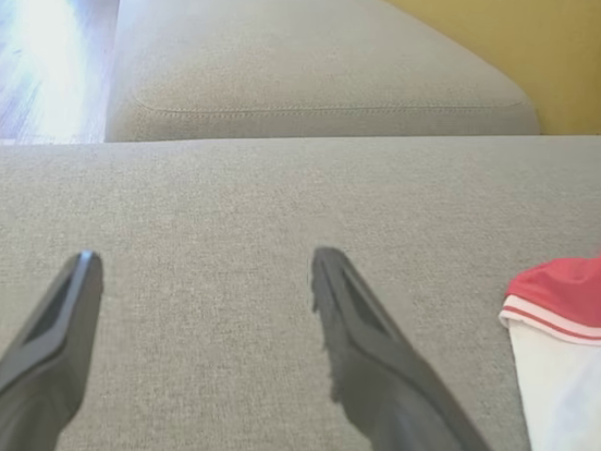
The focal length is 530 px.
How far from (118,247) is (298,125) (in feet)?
1.254

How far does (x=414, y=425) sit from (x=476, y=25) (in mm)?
973

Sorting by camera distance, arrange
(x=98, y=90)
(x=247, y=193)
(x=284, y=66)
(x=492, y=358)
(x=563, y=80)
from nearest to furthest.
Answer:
1. (x=492, y=358)
2. (x=247, y=193)
3. (x=284, y=66)
4. (x=563, y=80)
5. (x=98, y=90)

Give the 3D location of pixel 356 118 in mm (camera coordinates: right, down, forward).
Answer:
(67, -132, 673)

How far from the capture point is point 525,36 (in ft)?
2.725

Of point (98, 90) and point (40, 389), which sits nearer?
point (40, 389)

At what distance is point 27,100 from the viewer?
140.3cm

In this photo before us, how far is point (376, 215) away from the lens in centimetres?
37.1

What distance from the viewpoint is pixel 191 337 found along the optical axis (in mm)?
262

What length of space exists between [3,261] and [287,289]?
169 mm

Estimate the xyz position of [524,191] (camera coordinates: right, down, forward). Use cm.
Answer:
(16.0, -2.5, 41.9)

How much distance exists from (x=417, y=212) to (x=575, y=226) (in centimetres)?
10.2

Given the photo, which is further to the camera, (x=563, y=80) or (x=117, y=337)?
(x=563, y=80)

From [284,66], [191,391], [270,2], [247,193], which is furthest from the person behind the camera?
[270,2]

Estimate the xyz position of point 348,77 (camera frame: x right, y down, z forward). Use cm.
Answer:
(6.0, -18.9, 69.8)

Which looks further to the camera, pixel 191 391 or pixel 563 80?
pixel 563 80

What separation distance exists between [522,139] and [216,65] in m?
0.372

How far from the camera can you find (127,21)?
3.036 ft

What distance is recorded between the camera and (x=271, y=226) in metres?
0.347

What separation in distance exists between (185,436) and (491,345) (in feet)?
0.517

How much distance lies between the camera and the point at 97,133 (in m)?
1.293

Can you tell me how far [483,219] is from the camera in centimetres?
38.0

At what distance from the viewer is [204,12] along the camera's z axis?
0.870 m
